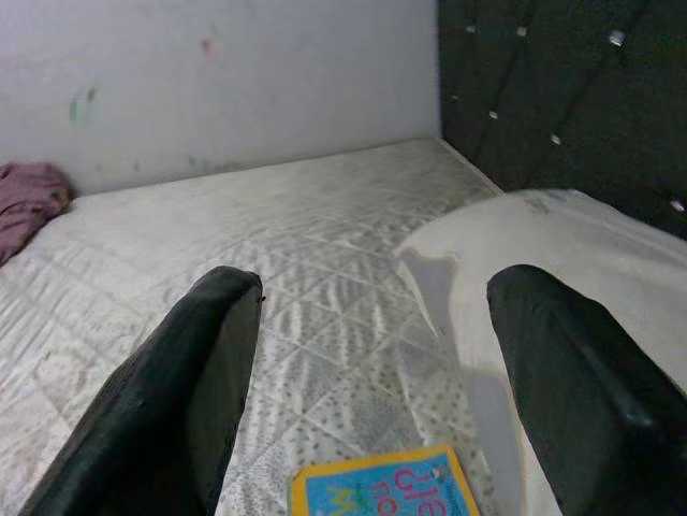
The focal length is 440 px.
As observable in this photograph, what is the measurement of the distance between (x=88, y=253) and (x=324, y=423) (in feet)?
2.72

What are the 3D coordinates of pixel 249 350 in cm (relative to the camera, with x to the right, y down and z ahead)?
(-2.1, 2.1, 9.8)

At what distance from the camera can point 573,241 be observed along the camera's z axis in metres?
0.52

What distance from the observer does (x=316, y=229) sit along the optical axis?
1015 millimetres

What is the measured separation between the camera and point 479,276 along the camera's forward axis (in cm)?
54.2

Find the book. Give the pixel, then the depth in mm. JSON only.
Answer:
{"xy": [386, 490], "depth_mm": 472}

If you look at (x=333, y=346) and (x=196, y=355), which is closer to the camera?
(x=196, y=355)

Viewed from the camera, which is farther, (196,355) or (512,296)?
(512,296)

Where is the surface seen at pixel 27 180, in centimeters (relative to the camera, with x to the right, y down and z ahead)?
(-97.1, -23.4, 134.4)

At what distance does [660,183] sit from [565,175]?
0.701 ft

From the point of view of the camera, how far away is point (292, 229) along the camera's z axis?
3.384ft

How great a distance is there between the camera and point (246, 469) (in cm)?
51.6

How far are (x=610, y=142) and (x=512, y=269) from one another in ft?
2.22

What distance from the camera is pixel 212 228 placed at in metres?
1.10

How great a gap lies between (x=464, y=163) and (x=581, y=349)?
47.48 inches

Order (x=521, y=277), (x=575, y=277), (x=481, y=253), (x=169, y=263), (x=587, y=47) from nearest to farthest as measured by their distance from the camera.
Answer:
(x=521, y=277) → (x=575, y=277) → (x=481, y=253) → (x=587, y=47) → (x=169, y=263)

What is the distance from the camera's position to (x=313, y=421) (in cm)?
56.0

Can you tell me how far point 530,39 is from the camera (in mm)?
802
